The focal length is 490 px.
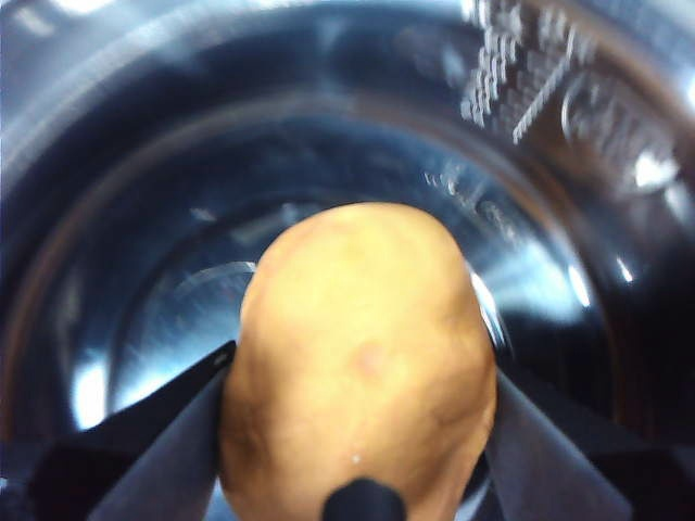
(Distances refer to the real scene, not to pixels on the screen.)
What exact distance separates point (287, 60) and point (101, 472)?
0.346ft

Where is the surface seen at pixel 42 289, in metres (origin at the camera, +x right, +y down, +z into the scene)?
(-0.099, 0.010, 0.155)

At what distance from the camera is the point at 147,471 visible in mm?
79

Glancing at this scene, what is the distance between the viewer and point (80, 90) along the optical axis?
0.126 m

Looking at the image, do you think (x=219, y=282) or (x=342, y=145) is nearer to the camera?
(x=342, y=145)

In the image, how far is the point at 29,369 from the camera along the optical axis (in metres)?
0.157

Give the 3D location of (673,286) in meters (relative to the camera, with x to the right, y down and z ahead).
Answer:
(0.071, 0.006, 0.109)

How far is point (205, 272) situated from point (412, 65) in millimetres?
106

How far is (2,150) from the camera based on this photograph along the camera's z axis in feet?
0.407

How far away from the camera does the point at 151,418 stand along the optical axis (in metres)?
0.088

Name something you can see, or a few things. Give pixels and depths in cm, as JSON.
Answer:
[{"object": "potato", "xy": [358, 358], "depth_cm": 8.7}]

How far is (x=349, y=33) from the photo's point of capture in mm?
121

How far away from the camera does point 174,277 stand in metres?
0.179

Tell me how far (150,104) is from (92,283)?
0.067m

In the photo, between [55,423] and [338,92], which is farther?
[55,423]

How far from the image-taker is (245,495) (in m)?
0.093

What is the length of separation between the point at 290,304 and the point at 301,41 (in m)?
0.071

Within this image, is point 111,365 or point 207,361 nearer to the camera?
point 207,361
